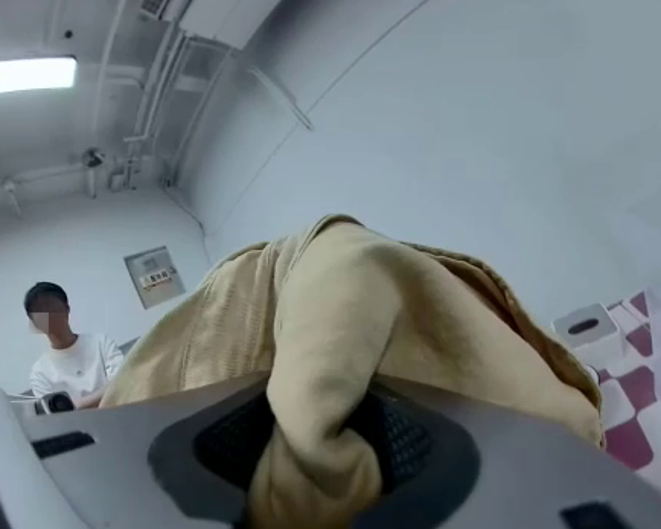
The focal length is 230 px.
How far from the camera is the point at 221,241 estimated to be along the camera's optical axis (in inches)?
89.08

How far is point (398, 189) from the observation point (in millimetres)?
1243

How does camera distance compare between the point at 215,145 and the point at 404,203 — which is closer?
the point at 404,203

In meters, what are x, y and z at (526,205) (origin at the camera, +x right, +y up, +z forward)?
(0.962, 0.283, 0.921)

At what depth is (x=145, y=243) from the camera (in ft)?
6.219

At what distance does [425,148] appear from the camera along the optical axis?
109.7 cm

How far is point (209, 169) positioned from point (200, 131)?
41.5 cm

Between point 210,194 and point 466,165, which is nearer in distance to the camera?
point 466,165

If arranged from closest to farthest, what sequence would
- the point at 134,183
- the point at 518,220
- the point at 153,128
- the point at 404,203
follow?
the point at 518,220 < the point at 404,203 < the point at 153,128 < the point at 134,183

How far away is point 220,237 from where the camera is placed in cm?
225.4

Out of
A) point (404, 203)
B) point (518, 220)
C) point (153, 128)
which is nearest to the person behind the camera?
point (518, 220)

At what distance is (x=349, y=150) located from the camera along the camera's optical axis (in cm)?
131.3

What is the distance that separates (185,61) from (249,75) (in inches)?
21.12

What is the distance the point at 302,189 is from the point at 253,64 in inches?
42.72

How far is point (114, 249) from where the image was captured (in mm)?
1650

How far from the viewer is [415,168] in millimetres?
1159

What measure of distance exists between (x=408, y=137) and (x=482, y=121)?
38.7 cm

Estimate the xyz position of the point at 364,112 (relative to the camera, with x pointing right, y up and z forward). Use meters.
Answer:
(0.209, 0.889, 1.188)

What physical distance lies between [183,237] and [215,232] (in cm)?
38.6

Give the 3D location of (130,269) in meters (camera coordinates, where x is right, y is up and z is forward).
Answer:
(-1.860, -0.055, 1.712)

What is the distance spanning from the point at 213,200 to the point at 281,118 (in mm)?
1132

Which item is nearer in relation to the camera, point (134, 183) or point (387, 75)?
point (387, 75)

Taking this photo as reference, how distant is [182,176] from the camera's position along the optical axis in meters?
2.263
